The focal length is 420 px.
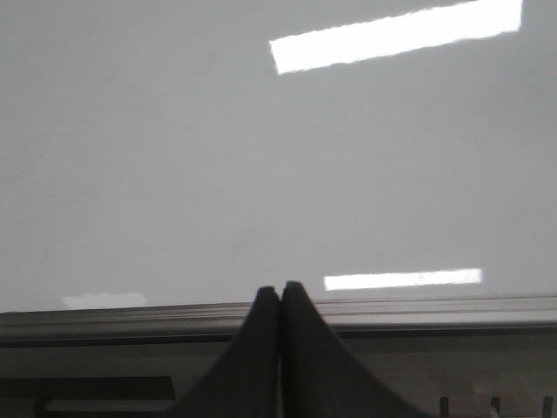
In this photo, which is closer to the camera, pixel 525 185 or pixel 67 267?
pixel 525 185

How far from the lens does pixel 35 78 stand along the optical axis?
1.246ft

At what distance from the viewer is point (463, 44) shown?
314mm

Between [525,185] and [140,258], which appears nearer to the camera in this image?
[525,185]

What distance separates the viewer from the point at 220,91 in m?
0.344

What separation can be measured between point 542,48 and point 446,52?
0.210ft

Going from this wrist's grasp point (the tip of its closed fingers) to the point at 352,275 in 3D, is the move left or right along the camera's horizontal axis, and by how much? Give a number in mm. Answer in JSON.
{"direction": "right", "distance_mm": 49}

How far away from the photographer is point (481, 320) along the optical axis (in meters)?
0.276

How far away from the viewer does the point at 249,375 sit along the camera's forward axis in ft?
0.240

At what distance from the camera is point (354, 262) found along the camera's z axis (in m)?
0.302

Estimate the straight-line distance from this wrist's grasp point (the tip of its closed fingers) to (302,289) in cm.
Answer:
1.2

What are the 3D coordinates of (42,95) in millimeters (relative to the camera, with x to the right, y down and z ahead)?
(-209, -91, 375)

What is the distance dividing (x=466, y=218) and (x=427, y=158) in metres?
0.049

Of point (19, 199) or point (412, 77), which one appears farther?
point (19, 199)

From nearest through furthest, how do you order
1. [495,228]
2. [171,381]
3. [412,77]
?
[495,228] → [412,77] → [171,381]

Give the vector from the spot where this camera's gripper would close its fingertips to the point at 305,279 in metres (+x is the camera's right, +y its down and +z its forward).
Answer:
(0.016, 0.026, 0.188)

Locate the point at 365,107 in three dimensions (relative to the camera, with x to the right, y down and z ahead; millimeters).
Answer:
(63, -69, 320)

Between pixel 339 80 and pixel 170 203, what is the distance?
0.162 meters

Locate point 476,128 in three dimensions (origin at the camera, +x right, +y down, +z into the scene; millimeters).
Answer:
(137, -50, 303)

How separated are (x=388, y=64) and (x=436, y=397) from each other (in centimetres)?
27.5

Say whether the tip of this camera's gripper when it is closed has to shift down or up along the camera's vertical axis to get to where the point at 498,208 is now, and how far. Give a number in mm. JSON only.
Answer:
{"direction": "up", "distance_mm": 26}

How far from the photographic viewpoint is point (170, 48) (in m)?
0.359

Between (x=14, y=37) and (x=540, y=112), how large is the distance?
44.4 cm

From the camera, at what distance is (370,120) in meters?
0.317

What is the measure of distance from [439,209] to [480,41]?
127 mm

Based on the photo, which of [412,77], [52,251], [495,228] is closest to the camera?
[495,228]

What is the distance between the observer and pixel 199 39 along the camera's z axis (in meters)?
0.355
